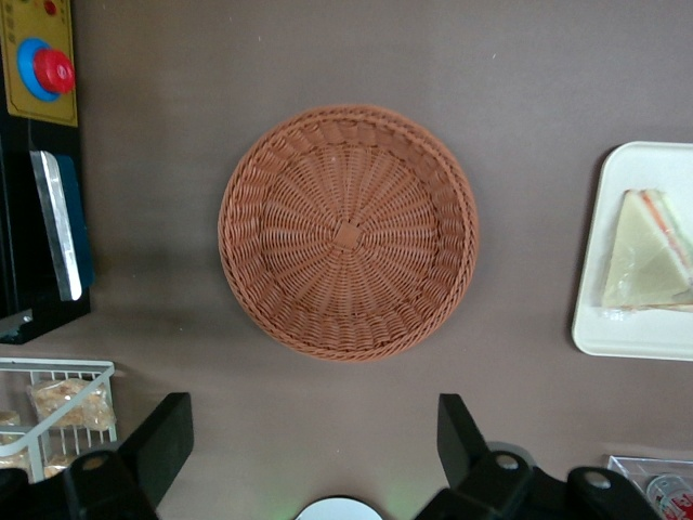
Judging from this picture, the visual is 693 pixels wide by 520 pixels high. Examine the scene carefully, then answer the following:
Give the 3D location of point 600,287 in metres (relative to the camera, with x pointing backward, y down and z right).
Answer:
(-0.523, 0.027, 0.314)

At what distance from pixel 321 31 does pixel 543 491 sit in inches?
19.49

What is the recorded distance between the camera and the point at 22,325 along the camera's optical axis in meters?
0.428

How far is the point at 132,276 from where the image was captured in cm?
54.9

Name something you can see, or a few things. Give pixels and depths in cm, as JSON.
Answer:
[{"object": "basket", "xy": [347, 231], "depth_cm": 51.4}]

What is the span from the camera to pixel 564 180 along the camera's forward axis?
0.498m

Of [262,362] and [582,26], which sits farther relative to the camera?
[262,362]

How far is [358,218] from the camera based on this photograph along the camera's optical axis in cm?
51.0

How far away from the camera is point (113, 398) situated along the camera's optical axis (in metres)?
0.593

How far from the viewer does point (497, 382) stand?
22.12 inches

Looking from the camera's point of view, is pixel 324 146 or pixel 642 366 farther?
pixel 642 366

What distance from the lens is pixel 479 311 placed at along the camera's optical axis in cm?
54.0

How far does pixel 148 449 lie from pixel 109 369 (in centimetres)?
53.5

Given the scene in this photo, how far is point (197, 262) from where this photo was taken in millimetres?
541

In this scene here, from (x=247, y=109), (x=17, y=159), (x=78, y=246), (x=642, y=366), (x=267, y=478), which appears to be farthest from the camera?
(x=267, y=478)

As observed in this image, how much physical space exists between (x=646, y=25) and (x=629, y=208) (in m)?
0.198

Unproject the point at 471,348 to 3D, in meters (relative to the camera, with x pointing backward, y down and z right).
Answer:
(-0.552, 0.109, 0.161)

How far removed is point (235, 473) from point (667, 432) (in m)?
0.606
